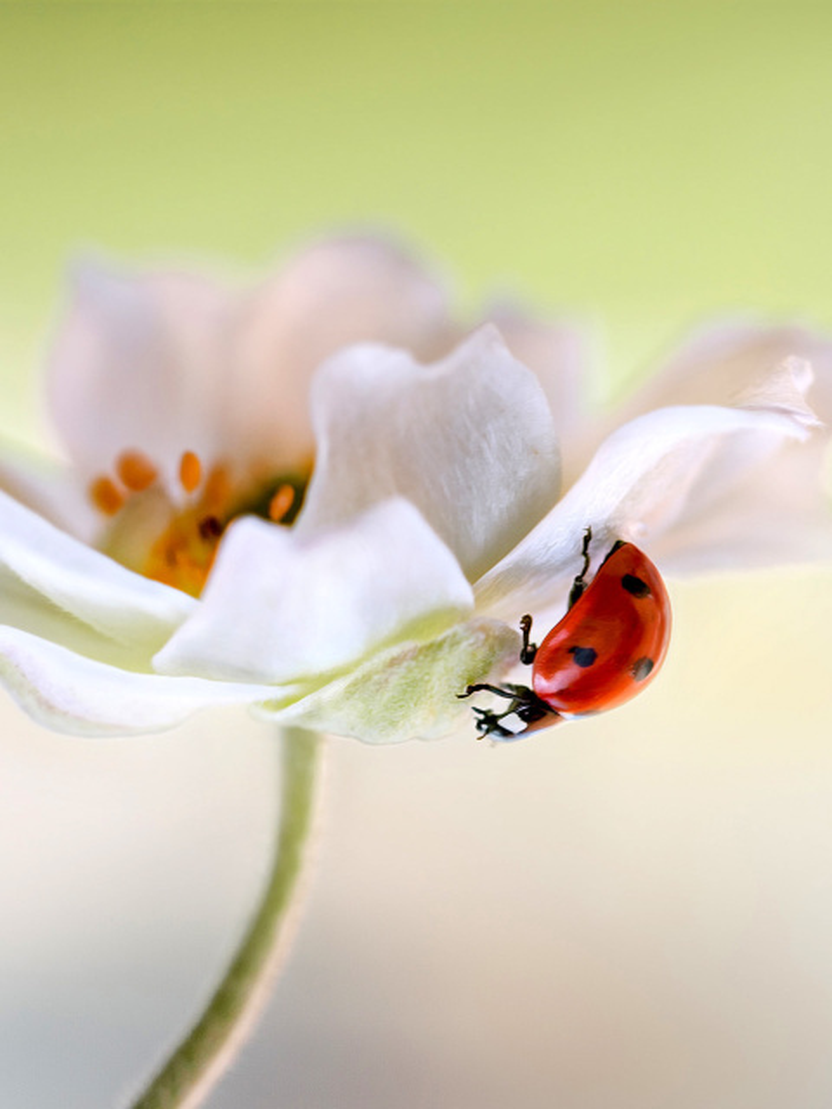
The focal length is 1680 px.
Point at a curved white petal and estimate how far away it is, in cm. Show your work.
Position in the image: (647, 489)
Edges: (477, 600), (803, 382)
Size in the image = sqrt((803 - 477)**2 + (600 - 382)**2) = 392 px
Actual size ~ 1.3 cm
Distance = focal length * actual size / size in the image = 1680 * 1.3 / 392 = 5.6 cm
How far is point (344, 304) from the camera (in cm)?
7.5
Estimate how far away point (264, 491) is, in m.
0.074
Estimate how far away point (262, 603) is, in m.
0.049
